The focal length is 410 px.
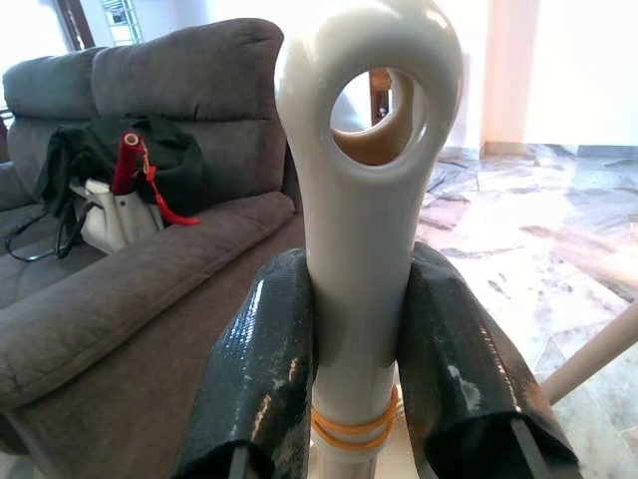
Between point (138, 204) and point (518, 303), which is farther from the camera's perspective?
point (518, 303)

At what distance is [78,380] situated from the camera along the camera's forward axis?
60.5 cm

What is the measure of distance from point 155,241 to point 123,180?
15.5cm

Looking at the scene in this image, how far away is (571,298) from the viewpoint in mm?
1284

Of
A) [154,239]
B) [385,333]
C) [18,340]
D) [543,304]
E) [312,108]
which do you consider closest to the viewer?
[312,108]

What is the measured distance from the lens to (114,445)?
26.71 inches

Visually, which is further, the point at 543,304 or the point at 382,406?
the point at 543,304

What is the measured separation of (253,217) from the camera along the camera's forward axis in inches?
35.07

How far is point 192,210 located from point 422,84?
895 millimetres

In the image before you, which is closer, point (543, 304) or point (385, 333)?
point (385, 333)

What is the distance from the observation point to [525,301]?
51.32 inches

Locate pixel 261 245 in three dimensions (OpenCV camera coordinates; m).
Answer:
(-0.134, 0.018, 0.904)

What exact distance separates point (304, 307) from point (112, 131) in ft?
3.255

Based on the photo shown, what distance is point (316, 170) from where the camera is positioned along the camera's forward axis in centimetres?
6.5

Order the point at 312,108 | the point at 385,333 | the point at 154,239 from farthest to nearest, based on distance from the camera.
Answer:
the point at 154,239 > the point at 385,333 > the point at 312,108

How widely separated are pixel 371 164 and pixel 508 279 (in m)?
1.495

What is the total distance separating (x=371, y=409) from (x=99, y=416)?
70.1cm

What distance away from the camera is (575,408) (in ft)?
3.098

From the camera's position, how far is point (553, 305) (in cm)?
126.7

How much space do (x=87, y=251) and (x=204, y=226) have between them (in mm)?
377

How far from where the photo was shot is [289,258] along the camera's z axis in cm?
8.5

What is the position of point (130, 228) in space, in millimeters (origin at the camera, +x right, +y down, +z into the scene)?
(-428, -21, 904)

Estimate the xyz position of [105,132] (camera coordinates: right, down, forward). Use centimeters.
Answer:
(-48.4, -23.5, 90.3)
